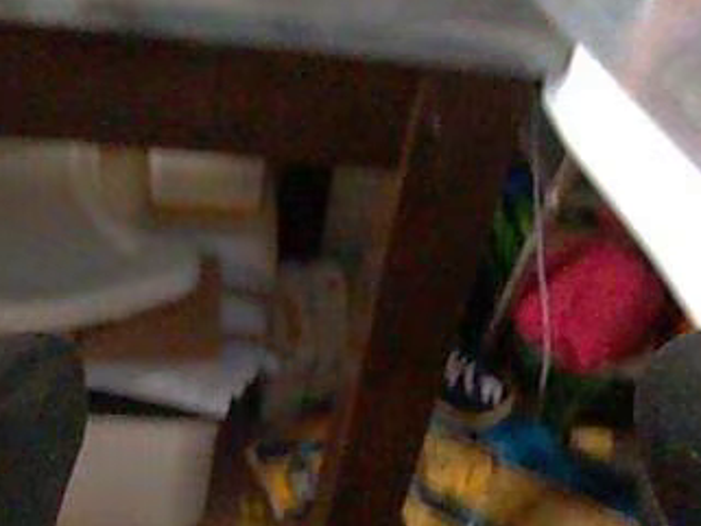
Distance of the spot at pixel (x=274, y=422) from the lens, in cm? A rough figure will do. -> Somewhere near 110cm.
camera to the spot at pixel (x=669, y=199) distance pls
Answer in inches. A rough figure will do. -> 15in or so.
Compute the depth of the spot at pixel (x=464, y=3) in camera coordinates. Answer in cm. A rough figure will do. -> The camera is 50cm from the spot at pixel (x=464, y=3).
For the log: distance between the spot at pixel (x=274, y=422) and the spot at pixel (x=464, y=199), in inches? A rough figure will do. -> I get 25in.
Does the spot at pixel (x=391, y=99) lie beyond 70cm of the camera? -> no
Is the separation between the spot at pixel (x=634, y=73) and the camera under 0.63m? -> yes
